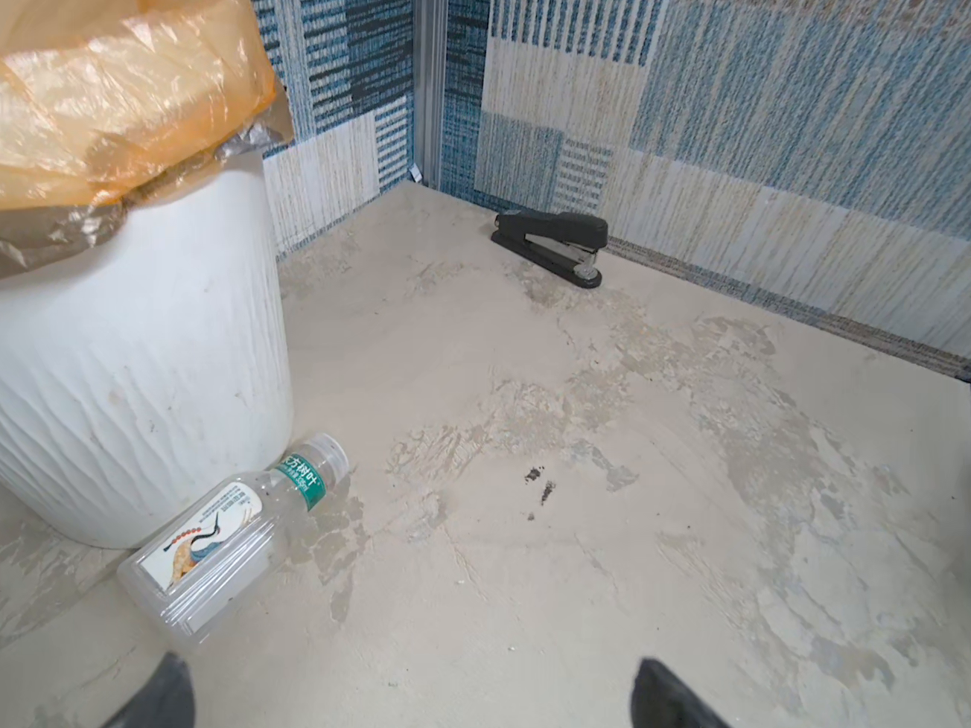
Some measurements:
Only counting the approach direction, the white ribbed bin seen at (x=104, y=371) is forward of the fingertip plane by 17.3 cm.
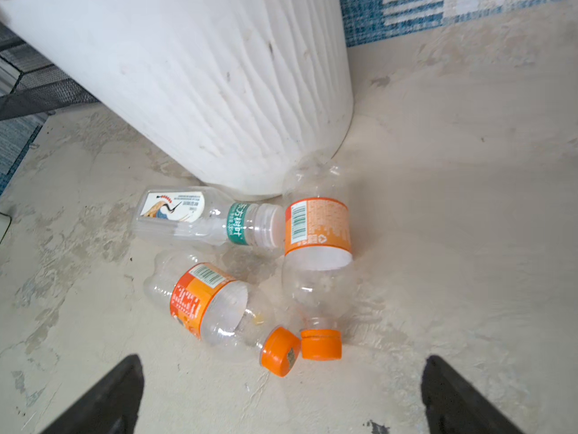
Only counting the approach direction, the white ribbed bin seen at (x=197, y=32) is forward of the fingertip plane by 13.7 cm.
